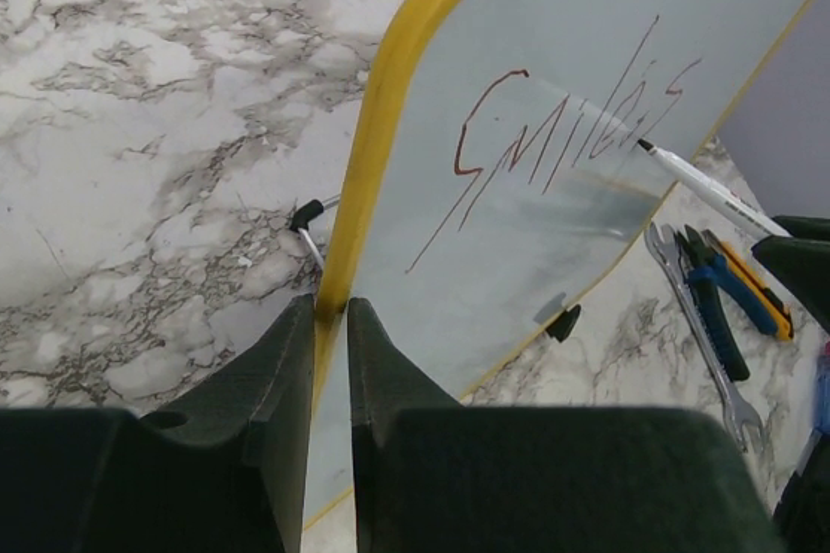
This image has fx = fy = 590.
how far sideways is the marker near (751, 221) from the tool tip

right by 7.0 inches

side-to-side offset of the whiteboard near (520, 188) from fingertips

right by 2.3 inches

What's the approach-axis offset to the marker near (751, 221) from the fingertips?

3.4 inches

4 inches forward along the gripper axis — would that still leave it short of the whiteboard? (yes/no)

no

